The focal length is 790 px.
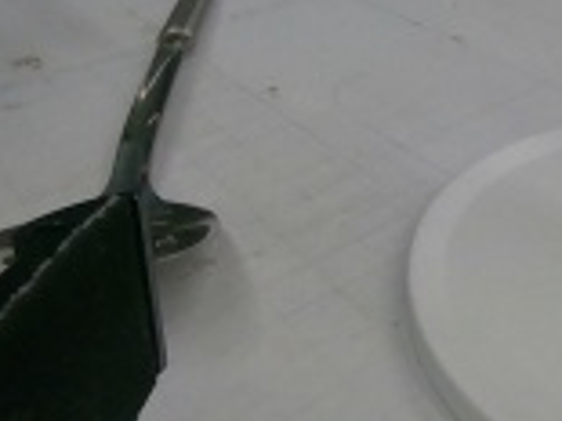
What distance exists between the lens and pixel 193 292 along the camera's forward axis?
30.5cm

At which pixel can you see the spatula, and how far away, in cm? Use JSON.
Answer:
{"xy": [135, 143], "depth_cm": 39.4}

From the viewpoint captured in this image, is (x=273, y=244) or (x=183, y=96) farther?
(x=183, y=96)

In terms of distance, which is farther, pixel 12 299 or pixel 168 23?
pixel 168 23

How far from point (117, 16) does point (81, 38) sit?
0.037 metres

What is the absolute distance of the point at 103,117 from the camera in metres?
0.431

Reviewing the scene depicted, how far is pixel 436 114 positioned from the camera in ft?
1.285

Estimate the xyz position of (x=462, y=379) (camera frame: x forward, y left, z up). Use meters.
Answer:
(0.232, -0.054, -0.051)

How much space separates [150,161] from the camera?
387 millimetres

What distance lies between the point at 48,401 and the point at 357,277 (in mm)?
232

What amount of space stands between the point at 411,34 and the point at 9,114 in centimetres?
22.8

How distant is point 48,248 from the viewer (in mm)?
72

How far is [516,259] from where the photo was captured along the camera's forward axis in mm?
273

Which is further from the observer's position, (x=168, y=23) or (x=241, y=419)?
(x=168, y=23)

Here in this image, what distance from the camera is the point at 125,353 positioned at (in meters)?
0.081

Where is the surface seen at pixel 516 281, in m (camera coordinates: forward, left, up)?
(0.265, -0.082, -0.025)

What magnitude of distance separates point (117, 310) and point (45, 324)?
0.011 meters

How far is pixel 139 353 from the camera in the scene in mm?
84
